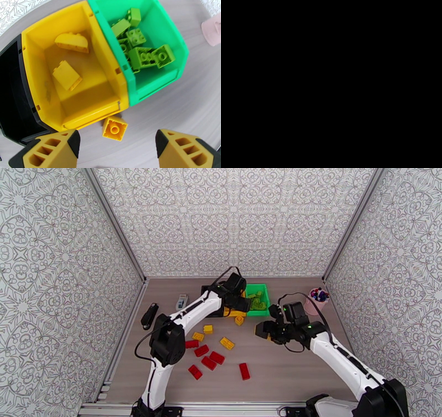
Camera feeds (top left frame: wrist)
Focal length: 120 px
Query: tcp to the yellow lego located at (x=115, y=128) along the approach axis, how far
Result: 6 cm
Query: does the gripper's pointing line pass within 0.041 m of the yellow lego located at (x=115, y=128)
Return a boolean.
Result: false
